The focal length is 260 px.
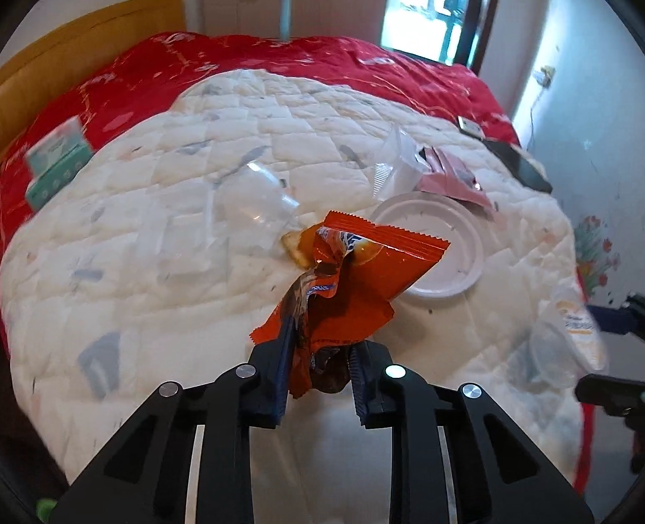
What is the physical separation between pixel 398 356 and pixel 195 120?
0.437 meters

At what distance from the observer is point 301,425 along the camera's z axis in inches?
4.58

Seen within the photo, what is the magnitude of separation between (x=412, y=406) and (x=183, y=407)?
6.9 centimetres

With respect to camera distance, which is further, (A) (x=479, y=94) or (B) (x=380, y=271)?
(A) (x=479, y=94)

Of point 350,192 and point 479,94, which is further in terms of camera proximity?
point 479,94

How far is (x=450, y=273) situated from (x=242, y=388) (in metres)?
0.167

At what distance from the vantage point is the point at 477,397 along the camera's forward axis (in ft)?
0.200

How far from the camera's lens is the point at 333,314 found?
102 millimetres

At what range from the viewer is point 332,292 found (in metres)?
0.099

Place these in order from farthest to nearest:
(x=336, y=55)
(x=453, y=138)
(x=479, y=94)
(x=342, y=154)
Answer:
1. (x=336, y=55)
2. (x=479, y=94)
3. (x=453, y=138)
4. (x=342, y=154)

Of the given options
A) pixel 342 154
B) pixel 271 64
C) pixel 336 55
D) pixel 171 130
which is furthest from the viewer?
pixel 336 55

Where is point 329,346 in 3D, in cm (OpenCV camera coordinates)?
(0.3, 3.3, 9.6)

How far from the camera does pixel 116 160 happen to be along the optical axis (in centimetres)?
26.5

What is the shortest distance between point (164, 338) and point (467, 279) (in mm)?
216

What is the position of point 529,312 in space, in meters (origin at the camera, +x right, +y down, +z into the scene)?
(0.182, 0.046, 0.167)

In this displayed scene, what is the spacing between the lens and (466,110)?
489 mm

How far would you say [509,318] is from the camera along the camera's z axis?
6.38 inches

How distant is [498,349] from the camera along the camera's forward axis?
5.94 inches

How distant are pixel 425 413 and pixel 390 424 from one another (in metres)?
0.014

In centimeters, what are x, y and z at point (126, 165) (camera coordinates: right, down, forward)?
(-27.3, -13.3, 26.0)

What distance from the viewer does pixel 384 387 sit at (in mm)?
74

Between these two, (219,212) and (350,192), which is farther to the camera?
(350,192)

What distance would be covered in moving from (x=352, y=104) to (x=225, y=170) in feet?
0.949
